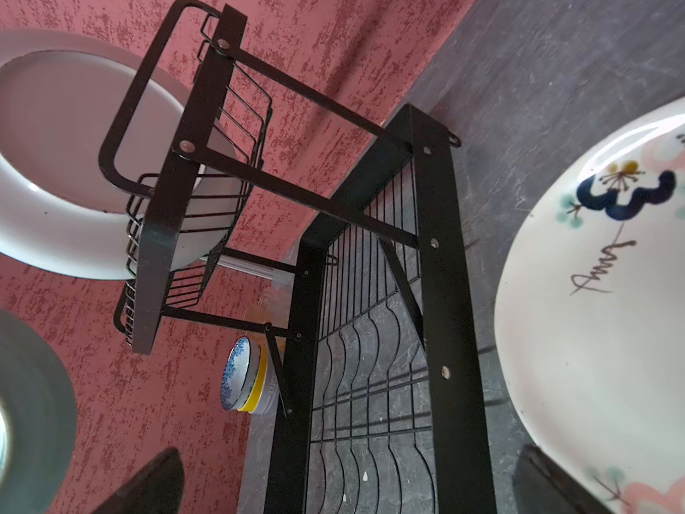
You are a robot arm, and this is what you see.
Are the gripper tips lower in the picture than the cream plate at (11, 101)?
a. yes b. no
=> a.
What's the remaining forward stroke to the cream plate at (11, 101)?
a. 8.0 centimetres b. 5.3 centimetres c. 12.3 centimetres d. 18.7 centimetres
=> d.
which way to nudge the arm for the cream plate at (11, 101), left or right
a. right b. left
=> b.
